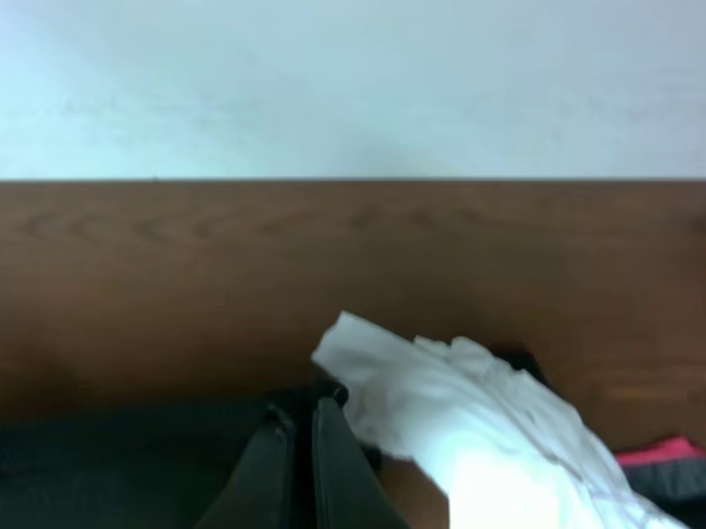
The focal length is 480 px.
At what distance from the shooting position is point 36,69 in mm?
605

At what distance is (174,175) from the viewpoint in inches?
30.18

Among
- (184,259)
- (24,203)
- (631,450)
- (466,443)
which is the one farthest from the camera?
(24,203)

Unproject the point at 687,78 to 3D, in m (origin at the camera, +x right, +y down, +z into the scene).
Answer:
(0.417, -0.234, 0.637)

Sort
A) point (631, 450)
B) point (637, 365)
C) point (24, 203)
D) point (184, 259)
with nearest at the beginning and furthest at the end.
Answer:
1. point (631, 450)
2. point (637, 365)
3. point (184, 259)
4. point (24, 203)

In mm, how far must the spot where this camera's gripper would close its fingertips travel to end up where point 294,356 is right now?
516

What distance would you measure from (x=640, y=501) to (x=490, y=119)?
0.482 meters

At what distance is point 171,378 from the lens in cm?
57.8

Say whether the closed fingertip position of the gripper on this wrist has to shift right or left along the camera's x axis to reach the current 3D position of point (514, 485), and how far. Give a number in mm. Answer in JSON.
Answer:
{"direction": "right", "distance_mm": 164}

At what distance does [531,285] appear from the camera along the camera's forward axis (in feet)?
2.183

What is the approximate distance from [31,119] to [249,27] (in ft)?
1.242

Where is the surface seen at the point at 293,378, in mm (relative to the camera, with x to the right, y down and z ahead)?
(-74, 140, 584)

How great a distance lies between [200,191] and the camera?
0.761 metres

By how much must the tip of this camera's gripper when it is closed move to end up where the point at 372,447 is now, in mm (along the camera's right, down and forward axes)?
(31, 171, 446)

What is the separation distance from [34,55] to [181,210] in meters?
0.285

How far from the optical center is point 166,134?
69.6 centimetres

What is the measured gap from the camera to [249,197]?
75.3 centimetres

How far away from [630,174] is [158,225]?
0.730 m

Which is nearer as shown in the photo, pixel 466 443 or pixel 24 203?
pixel 466 443

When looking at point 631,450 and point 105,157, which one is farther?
point 105,157

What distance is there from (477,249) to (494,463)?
306 mm

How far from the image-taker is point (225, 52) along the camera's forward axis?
59.3 centimetres

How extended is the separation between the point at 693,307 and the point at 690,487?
0.243m

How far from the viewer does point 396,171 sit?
76.1cm

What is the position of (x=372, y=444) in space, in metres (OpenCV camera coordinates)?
(0.021, 0.203, 0.542)

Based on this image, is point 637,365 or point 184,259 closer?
point 637,365

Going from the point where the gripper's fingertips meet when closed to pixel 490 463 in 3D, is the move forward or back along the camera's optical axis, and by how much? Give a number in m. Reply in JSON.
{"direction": "forward", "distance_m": 0.395}
